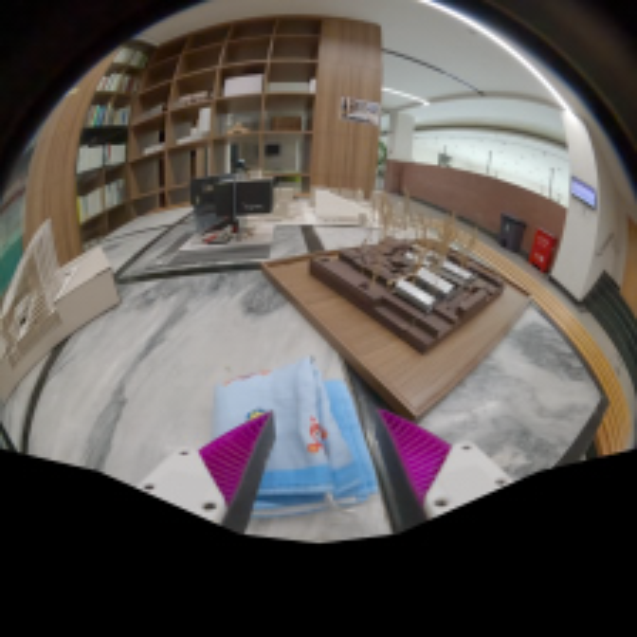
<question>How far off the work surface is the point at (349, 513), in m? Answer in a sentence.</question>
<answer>It's 0.000 m up.</answer>
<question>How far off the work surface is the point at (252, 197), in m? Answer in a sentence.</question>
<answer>It's 0.141 m up.</answer>
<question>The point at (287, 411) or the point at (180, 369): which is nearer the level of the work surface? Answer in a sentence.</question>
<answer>It's the point at (180, 369).</answer>
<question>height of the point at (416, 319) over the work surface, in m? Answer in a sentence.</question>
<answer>It's 0.030 m up.</answer>
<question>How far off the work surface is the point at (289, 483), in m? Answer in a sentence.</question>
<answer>It's 0.045 m up.</answer>
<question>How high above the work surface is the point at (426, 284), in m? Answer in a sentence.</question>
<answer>It's 0.044 m up.</answer>
